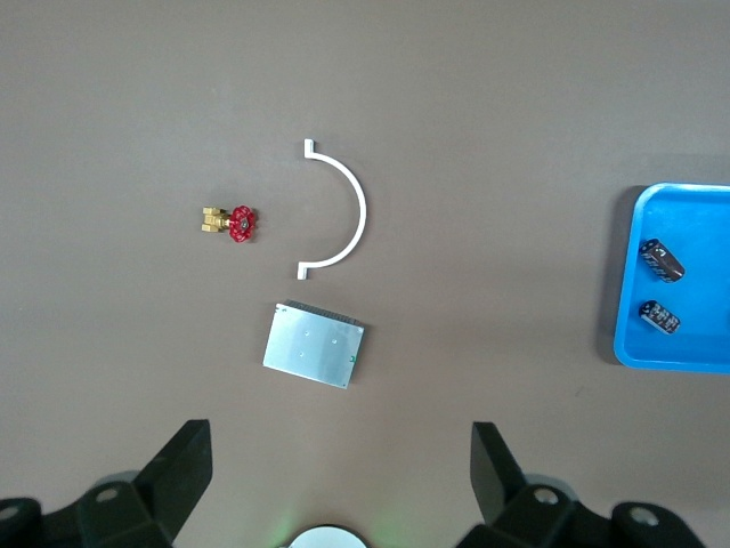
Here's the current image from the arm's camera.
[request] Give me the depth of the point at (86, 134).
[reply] ~0.640 metres
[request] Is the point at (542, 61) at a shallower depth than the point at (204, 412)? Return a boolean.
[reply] True
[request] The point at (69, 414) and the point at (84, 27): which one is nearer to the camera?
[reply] The point at (84, 27)
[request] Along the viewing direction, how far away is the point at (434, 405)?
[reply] ~0.688 metres
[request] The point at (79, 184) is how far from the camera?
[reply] ~0.653 metres
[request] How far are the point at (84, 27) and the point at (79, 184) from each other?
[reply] ~0.217 metres
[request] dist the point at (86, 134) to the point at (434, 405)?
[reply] ~0.659 metres
